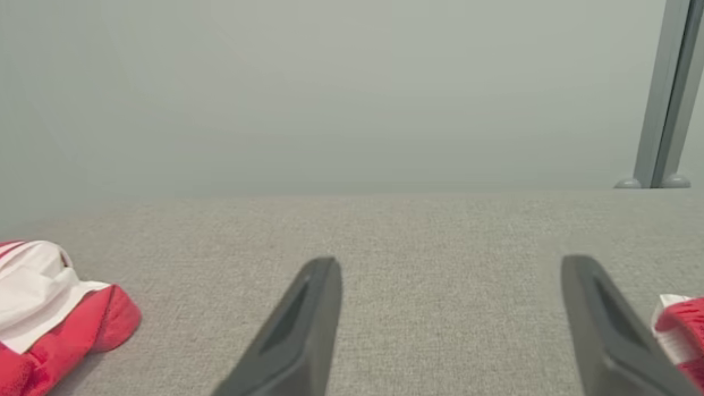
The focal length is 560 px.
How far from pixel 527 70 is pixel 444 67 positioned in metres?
0.103

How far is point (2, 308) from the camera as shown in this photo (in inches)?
12.16

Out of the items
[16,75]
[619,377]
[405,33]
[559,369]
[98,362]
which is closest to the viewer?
[619,377]

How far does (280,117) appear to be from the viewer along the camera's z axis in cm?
74.7

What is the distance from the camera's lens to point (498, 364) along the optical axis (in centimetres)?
26.3

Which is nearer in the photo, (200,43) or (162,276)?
(162,276)

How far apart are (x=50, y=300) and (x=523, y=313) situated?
25.2 cm

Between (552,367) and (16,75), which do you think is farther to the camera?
(16,75)

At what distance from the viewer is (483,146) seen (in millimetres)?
728

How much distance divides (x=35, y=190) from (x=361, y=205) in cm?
58.4

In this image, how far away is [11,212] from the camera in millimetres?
864

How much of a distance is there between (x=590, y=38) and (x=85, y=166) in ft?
2.202

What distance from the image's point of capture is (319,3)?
0.676 m

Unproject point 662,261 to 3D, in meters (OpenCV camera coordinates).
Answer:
(0.196, 0.040, 0.323)

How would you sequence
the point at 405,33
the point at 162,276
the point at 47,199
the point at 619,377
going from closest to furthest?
the point at 619,377, the point at 162,276, the point at 405,33, the point at 47,199

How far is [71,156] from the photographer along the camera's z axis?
81.0 cm

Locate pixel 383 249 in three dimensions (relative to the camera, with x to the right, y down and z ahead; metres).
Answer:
(0.022, 0.035, 0.375)

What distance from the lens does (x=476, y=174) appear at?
2.452 feet

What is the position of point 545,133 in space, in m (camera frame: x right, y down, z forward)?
(0.253, -0.086, 0.708)

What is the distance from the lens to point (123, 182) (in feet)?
2.690

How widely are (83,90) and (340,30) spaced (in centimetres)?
32.9

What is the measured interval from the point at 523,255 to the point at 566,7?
1.356 feet

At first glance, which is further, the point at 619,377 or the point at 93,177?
the point at 93,177
